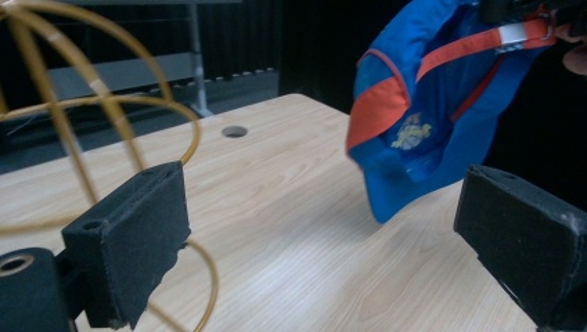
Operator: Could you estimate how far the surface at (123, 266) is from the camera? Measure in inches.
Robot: approx. 2.5 in
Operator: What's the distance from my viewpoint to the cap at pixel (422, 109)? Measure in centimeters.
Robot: approx. 29.8 cm
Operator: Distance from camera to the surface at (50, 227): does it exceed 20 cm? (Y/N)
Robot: Y
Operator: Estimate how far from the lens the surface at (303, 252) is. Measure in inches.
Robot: approx. 14.0 in
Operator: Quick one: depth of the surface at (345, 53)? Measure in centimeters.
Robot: approx. 158.7 cm
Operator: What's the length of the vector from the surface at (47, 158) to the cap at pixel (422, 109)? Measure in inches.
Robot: approx. 69.5 in
